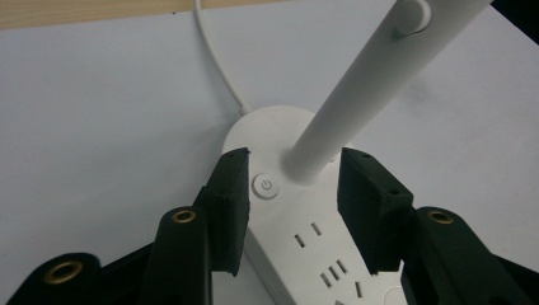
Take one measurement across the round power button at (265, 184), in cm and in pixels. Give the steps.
Actual span ≈ 1.4 cm
Opposite edges: (265, 174), (265, 198)
Span in pixels = 198 - 174 = 24 px
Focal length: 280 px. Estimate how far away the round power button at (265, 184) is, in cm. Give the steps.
Distance = focal length · actual span / span in pixels = 280 · 1.4 / 24 = 16.3 cm
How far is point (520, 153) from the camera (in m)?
0.31
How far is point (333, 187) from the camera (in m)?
0.18
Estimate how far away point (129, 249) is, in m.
0.15
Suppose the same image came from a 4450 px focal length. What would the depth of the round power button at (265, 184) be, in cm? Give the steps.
Distance = focal length · actual span / span in pixels = 4450 · 1.4 / 24 = 259.6 cm
